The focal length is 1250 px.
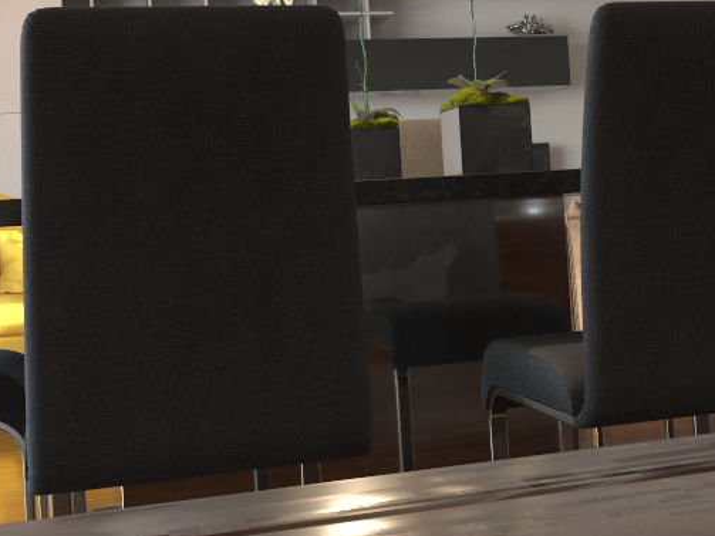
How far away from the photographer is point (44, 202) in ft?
4.93

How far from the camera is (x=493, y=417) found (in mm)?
2131

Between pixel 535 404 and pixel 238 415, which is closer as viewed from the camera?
pixel 238 415

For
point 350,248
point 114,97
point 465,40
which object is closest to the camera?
point 114,97

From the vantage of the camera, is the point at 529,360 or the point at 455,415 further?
the point at 455,415

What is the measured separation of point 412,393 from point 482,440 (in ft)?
0.57

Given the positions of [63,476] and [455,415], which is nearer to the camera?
[63,476]

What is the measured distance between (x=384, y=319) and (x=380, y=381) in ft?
0.40

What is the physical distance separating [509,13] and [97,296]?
6.97 meters

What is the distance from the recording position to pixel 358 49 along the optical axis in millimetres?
7579

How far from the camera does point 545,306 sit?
253cm

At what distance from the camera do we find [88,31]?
1.46 m

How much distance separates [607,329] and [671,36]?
1.31 feet

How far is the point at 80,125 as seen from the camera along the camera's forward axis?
149 cm

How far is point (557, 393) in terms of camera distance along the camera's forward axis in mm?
1758

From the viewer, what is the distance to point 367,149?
2.44 metres

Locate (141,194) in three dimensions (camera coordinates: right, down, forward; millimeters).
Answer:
(-252, -89, 1515)

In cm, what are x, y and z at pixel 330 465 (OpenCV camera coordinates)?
(-5, 38, 246)

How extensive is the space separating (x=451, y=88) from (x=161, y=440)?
20.8ft

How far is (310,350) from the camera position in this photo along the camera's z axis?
62.0 inches

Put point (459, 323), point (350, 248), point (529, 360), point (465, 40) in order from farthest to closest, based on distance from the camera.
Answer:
point (465, 40) → point (459, 323) → point (529, 360) → point (350, 248)

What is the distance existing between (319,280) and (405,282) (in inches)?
35.9

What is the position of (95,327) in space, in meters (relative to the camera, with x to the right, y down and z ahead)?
(-0.30, 0.07, 1.53)
